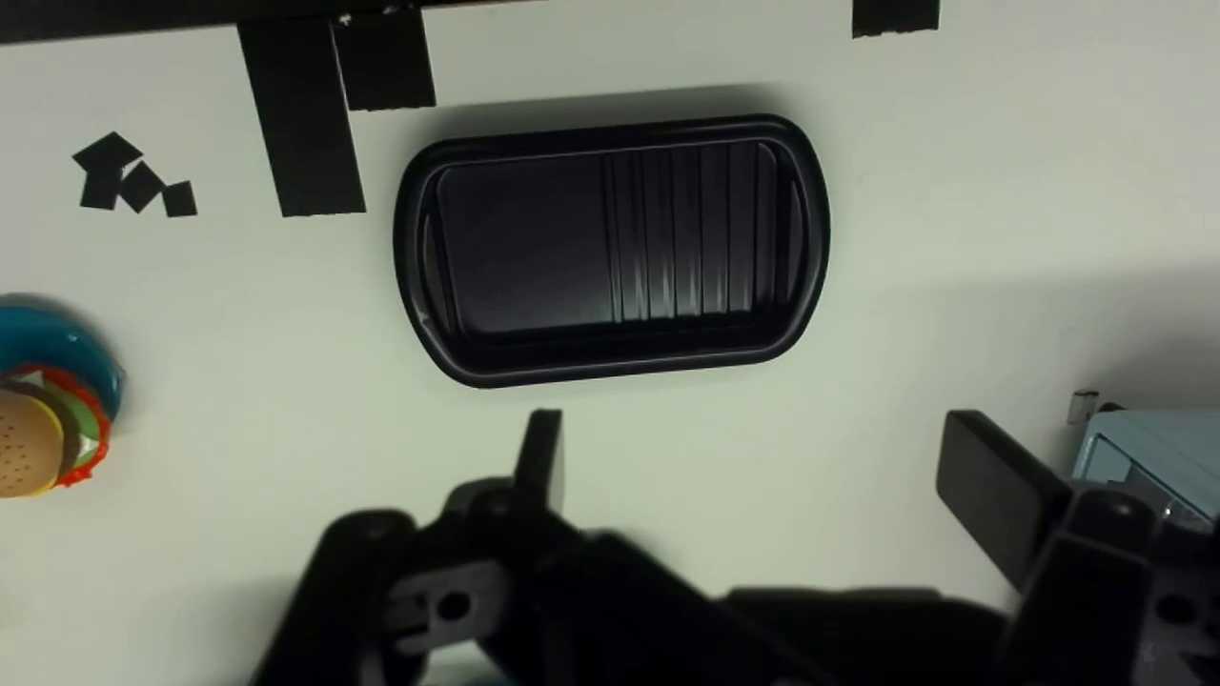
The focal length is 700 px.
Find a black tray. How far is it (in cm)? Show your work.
Position in the image: (612, 249)
Edges: (396, 270), (828, 232)
Apparent size = sqrt((828 - 396)^2 + (270 - 232)^2) = 434 px
Physical size ≈ 25.8 cm
Distance = focal length * physical size / apparent size = 700 * 25.8 / 434 = 41.6 cm
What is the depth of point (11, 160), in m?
0.401
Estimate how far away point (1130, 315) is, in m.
0.485
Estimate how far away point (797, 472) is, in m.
0.520
